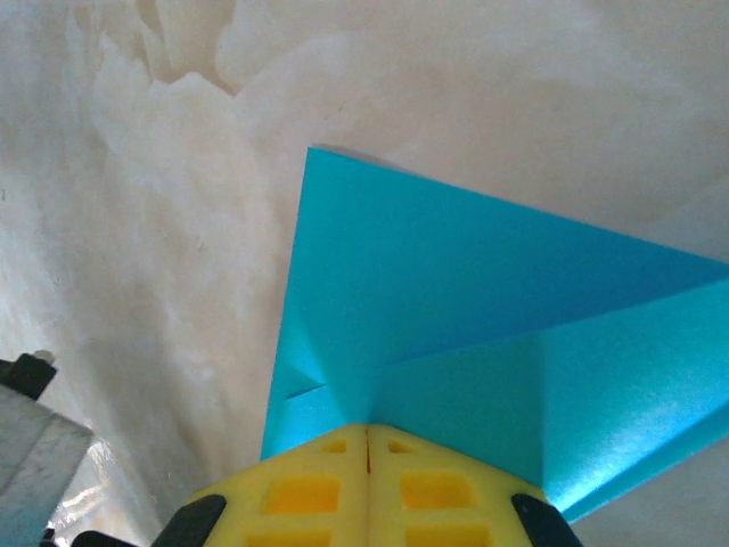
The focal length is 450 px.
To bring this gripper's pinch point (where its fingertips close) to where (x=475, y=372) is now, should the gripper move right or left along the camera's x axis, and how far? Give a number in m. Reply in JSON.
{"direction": "right", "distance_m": 0.018}

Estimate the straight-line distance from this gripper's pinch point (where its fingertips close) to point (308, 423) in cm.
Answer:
1.7

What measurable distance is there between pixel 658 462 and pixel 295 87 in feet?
0.291

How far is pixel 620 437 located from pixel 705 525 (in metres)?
0.015

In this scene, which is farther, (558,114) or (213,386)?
(213,386)

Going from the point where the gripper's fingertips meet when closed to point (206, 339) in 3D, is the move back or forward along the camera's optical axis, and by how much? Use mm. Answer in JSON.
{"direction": "forward", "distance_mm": 31}

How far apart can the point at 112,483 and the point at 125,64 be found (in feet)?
0.536

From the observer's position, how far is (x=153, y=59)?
11.7 cm

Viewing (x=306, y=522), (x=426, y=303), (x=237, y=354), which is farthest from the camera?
(x=237, y=354)

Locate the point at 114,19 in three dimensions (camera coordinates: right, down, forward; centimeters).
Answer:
(-7.0, -7.2, 12.4)

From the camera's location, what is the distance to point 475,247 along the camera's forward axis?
0.072 metres

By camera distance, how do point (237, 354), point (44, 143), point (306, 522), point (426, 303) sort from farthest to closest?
point (44, 143), point (237, 354), point (426, 303), point (306, 522)

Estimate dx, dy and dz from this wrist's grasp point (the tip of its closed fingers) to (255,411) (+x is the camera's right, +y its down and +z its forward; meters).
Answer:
(-0.029, 0.000, 0.024)

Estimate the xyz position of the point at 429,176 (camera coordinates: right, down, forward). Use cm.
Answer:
(1.1, -1.7, 7.6)

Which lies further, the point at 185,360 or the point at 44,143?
the point at 44,143

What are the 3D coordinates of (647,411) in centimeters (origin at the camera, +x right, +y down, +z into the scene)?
(3.9, 1.9, 6.2)

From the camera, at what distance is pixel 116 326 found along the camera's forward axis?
0.157 meters

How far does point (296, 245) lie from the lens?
0.314ft

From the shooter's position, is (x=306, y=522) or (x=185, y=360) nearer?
(x=306, y=522)

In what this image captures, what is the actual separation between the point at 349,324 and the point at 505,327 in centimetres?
3.2

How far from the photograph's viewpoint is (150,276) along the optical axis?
0.137 metres

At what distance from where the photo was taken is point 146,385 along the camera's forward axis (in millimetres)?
152

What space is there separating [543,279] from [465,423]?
0.096 feet

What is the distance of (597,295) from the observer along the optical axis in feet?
0.207

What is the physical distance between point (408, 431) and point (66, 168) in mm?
153

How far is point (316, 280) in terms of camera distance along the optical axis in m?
0.094

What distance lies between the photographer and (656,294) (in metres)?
0.059
